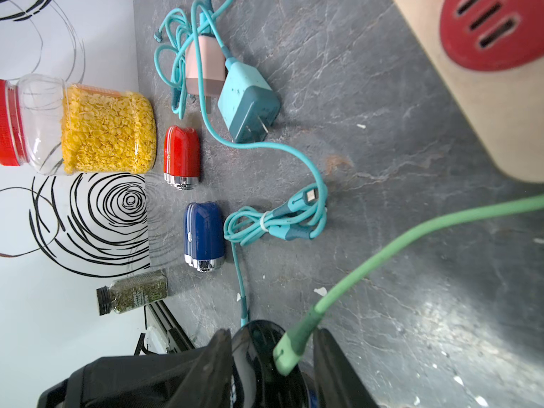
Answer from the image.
distance from camera to pixel (388,208): 0.13 m.
lens-to-pixel (7,404) distance: 0.47 m.
Euclidean distance pixel (216,345) to pixel (7,404): 0.71 m.
camera range to pixel (216,345): 0.08 m.
3D dist pixel (36,96) to pixel (501,11): 0.47 m.
pixel (388,208) distance from pixel (286,211): 0.06 m.
pixel (501,11) distance from lens: 0.07 m.
more remote of pixel (170,342) and pixel (286,211): Pixel (170,342).
